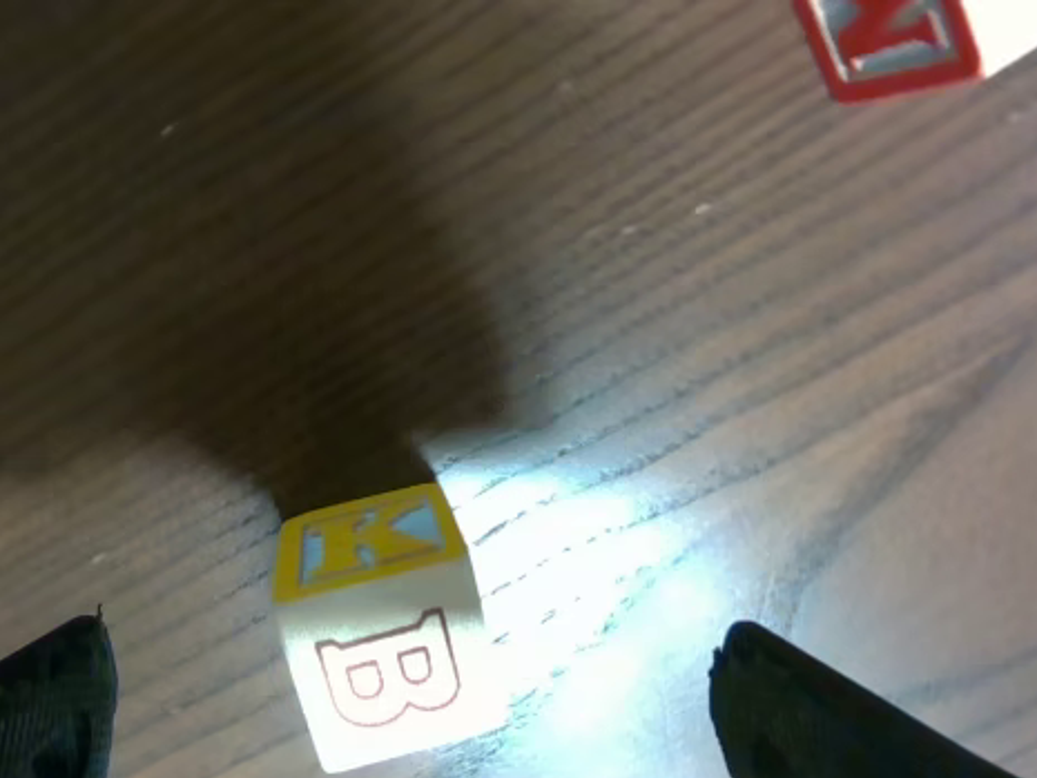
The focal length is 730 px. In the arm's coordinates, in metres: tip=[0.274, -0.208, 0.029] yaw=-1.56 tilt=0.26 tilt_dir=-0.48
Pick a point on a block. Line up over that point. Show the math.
Block: at (389, 647)
Spot straight below the gripper: (400, 622)
Error right in the image ≈ -0.002 m
Error up in the image ≈ -0.004 m
Image right, in the arm's axes = (cos(yaw), sin(yaw)) = (cos(-1.56), sin(-1.56)) = (0.011, -1.000)
Image up, in the arm's axes = (-sin(yaw), cos(yaw)) = (1.000, 0.011)
Move = error right · image right + error up · image up = -0.002 · (0.011, -1.000) + (-0.004) · (1.000, 0.011) = (-0.004, 0.002) m
Goal = tip + move = (0.274, -0.208) + (-0.004, 0.002) = (0.270, -0.206) m
Distance to move = √((-0.004)² + 0.002²) = 0.004 m
Already lined up (within 0.02 m)? 0.004 < 0.02, so yes
